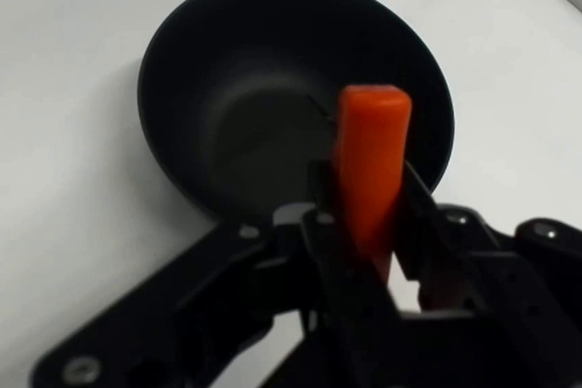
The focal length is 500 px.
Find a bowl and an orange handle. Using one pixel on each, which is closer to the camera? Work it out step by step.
Bowl: at (253, 137), depth ≈ 35.2 cm
Orange handle: at (373, 137), depth ≈ 13.8 cm
Compare the depths: 13.8 < 35.2
Closer to the camera: orange handle
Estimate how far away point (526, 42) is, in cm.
48.6
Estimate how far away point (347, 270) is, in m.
0.100
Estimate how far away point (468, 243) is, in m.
0.116
